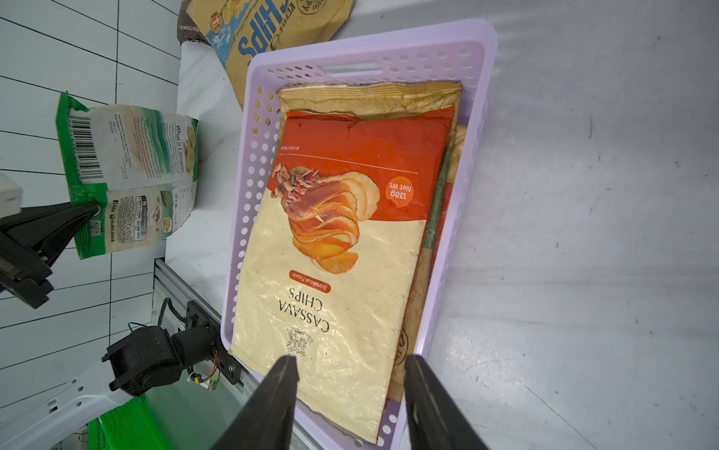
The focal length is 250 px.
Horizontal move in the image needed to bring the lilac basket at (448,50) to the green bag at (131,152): left.
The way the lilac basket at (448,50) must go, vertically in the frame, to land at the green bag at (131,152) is down.
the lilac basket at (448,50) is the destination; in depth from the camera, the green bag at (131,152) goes closer
